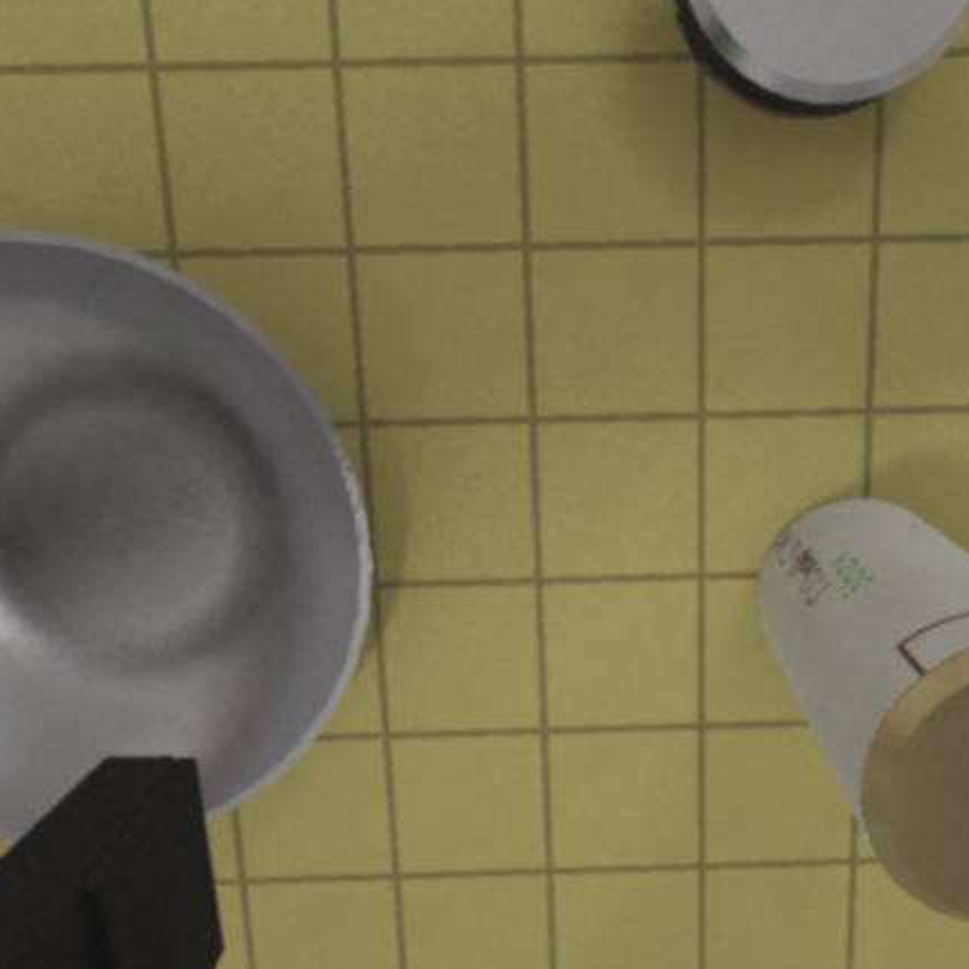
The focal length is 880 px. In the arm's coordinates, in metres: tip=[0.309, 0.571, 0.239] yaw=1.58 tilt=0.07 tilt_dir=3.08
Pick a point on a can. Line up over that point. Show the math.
Can: at (961, 717)
Spot straight below the gripper: (613, 439)
Offset right in the image ≈ 0.066 m
Offset up in the image ≈ -0.035 m
Image right, in the arm's axes = (cos(yaw), sin(yaw)) = (cos(1.58), sin(1.58)) = (-0.009, 1.000)
Image up, in the arm's axes = (-sin(yaw), cos(yaw)) = (-1.000, -0.009)
Move = offset right × image right + offset up × image up = 0.066 × (-0.009, 1.000) + (-0.035) × (-1.000, -0.009) = (0.034, 0.066) m
Target = tip + move = (0.309, 0.571) + (0.034, 0.066) = (0.343, 0.637) m
Length of the move = √(0.034² + 0.066²) = 0.074 m
Lined up before the move (within 0.02 m)? 0.074 ≥ 0.02, so no
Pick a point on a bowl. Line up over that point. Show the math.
Bowl: at (145, 532)
Spot straight below the gripper: (613, 439)
Offset right in the image ≈ -0.153 m
Offset up in the image ≈ -0.029 m
Image right, in the arm's axes = (cos(yaw), sin(yaw)) = (cos(1.58), sin(1.58)) = (-0.009, 1.000)
Image up, in the arm's axes = (-sin(yaw), cos(yaw)) = (-1.000, -0.009)
Move = offset right × image right + offset up × image up = -0.153 × (-0.009, 1.000) + (-0.029) × (-1.000, -0.009) = (0.030, -0.153) m
Target = tip + move = (0.309, 0.571) + (0.030, -0.153) = (0.339, 0.418) m
Length of the move = √(0.030² + (-0.153)²) = 0.156 m
Lined up before the move (within 0.02 m)? 0.156 ≥ 0.02, so no
